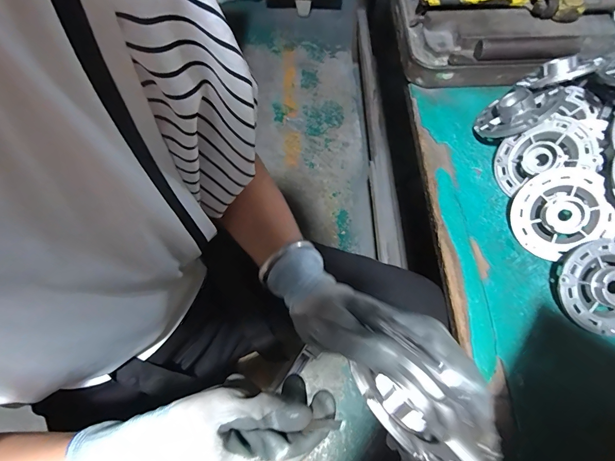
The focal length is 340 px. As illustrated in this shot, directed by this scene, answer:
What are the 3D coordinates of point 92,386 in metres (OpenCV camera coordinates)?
(-0.220, 0.161, 0.349)

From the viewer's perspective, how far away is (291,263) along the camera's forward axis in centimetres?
29.0

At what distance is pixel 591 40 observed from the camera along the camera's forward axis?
20.26 inches

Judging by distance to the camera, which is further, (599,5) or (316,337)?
(599,5)

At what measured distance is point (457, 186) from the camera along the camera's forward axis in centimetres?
47.2

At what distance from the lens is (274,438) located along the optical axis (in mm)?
216

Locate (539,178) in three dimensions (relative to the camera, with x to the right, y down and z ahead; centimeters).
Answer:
(29.0, -6.3, 41.7)

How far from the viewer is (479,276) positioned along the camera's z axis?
41.4 centimetres

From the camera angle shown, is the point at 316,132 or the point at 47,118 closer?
the point at 47,118

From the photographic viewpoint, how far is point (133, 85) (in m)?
0.206

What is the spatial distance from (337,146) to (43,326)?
1.259 meters

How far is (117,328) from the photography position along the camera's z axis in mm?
282

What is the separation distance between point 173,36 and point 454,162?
41.1cm

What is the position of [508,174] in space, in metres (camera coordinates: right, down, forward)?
(0.275, -0.075, 0.460)

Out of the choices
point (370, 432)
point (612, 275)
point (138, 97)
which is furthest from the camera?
point (370, 432)

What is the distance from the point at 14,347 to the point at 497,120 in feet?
1.876

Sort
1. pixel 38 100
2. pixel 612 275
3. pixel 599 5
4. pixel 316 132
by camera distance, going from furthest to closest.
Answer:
1. pixel 316 132
2. pixel 599 5
3. pixel 612 275
4. pixel 38 100

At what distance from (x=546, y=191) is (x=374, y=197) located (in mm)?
647

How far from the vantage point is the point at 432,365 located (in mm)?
179

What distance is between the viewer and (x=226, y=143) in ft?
0.894

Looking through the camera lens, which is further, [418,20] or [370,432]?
[370,432]

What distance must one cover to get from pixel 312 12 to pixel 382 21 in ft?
1.465

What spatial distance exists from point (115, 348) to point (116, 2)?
25.2 centimetres
